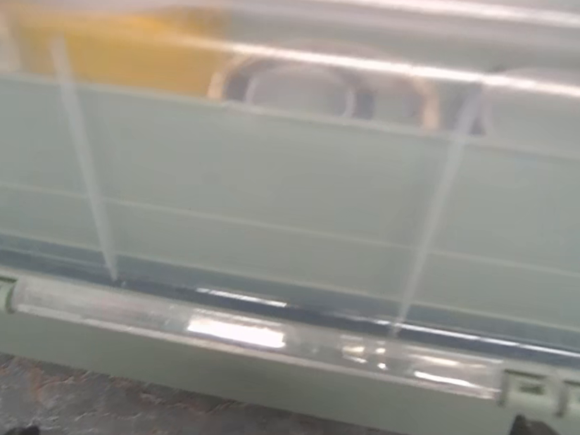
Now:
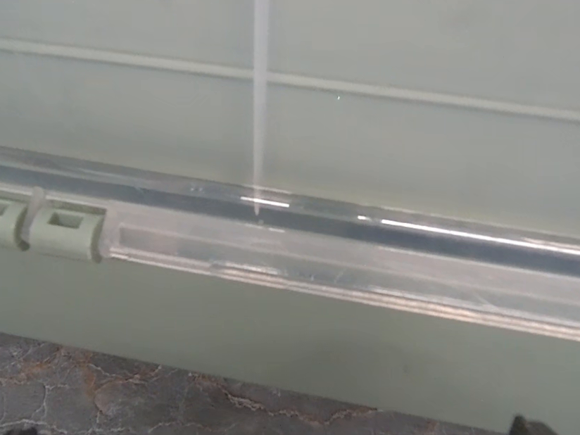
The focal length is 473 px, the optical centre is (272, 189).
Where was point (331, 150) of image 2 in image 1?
[150, 242]
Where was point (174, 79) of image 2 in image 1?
[49, 200]
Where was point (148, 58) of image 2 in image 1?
[32, 189]
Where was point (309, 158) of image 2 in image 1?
[139, 245]
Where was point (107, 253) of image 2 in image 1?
[16, 308]
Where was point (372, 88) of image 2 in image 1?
[161, 212]
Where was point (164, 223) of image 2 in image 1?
[45, 288]
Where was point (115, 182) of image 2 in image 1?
[18, 260]
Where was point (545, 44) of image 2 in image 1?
[241, 197]
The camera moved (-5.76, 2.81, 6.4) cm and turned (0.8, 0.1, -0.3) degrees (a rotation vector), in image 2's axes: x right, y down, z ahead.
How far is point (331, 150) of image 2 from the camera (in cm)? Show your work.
Match in image 1: (150, 242)
Lens distortion: small
Corrected for the turn = (150, 242) rotated by (-0.8, -0.1, 0.3) degrees = (149, 248)
Shift in x = 149 - 331 = -182 px
Pixels from centre = 149 - 272 = -123 px
Depth = (focal length * move right - pixels from centre * move ahead) / shift = (473 * (-5.76) - (-123) * 6.4) / (-182) = (-2724.48 - (-787.2)) / (-182) = -1937.28 / (-182) = 10.6 cm
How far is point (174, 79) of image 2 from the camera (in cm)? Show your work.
Match in image 1: (49, 200)
Lens distortion: small, but non-square pixels can throw off triangulation
Estimated depth ≈ 10.3 cm
